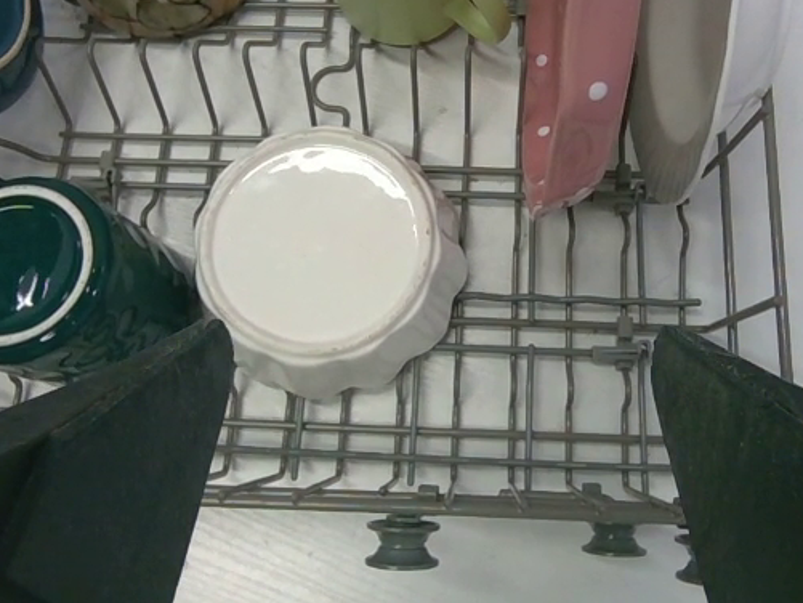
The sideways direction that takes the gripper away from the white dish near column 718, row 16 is left.
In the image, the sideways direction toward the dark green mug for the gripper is left.
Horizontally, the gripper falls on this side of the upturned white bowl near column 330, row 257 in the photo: right
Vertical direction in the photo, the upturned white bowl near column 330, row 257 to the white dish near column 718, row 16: up.
